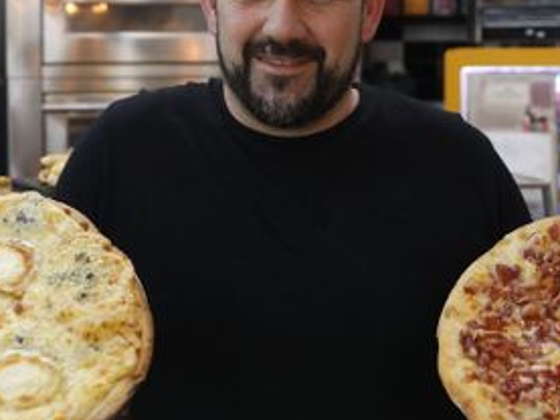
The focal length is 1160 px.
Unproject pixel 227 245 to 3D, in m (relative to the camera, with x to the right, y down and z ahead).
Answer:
(-0.08, 0.05, 1.76)

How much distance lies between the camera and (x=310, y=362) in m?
1.72

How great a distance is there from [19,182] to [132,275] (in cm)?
158

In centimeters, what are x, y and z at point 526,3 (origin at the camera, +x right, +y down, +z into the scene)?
(113, -95, 530)

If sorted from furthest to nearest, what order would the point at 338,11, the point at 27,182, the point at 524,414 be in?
1. the point at 27,182
2. the point at 338,11
3. the point at 524,414

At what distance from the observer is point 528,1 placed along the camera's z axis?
5295mm

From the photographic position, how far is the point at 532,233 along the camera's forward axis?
5.42ft

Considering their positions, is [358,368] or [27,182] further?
[27,182]

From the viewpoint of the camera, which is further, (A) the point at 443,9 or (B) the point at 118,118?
(A) the point at 443,9

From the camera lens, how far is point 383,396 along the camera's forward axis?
1.73 m

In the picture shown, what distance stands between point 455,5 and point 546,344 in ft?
14.8

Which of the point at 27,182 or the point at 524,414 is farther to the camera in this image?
the point at 27,182

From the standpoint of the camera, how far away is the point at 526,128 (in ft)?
16.7

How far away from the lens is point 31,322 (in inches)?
58.4

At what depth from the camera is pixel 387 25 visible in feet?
20.3

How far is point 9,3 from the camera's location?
4941 millimetres

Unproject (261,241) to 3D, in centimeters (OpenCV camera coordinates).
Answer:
(-3, 5, 176)

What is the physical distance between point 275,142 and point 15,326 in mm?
522

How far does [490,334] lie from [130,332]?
471mm

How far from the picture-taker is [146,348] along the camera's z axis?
4.70 ft

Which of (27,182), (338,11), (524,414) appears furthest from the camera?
(27,182)

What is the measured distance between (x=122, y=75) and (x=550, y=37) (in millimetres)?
1930

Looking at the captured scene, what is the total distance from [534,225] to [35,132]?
3.68 m
